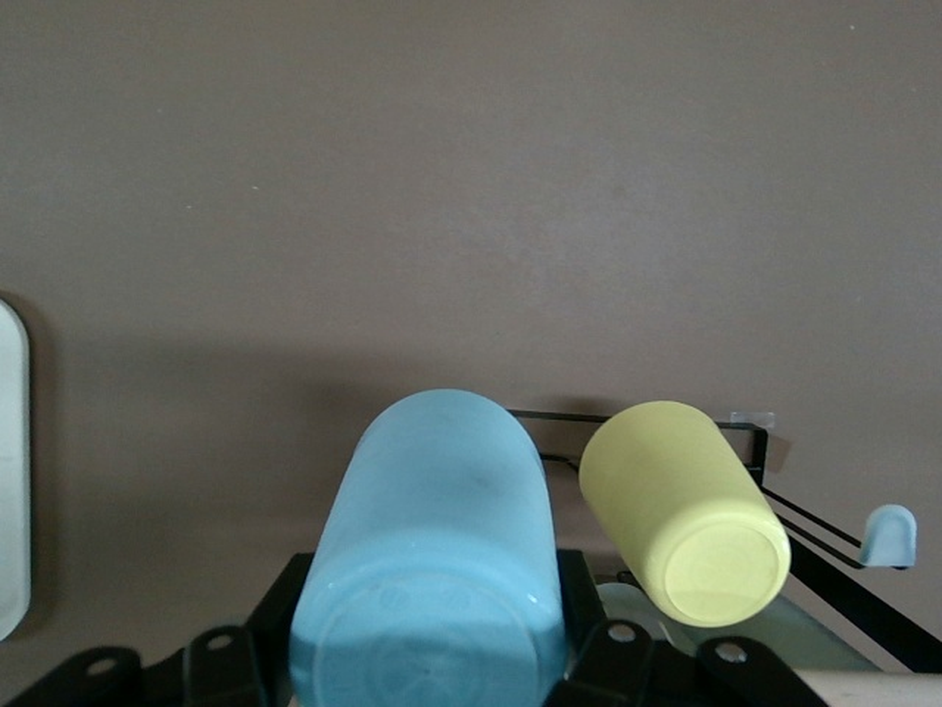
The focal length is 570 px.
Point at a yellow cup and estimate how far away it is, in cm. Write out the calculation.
Location: (668, 489)
Edge pixels: (620, 414), (750, 614)
Span in the image = √((750 − 620)² + (614 − 414)²) = 239 px
True span ≈ 10.0 cm
Distance = focal length × true span / span in the image = 570 × 10.0 / 239 = 23.8 cm
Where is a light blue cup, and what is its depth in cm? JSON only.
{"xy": [430, 607], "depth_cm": 11.1}
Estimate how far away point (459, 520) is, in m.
0.122
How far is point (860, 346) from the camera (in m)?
0.379
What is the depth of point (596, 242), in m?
0.357
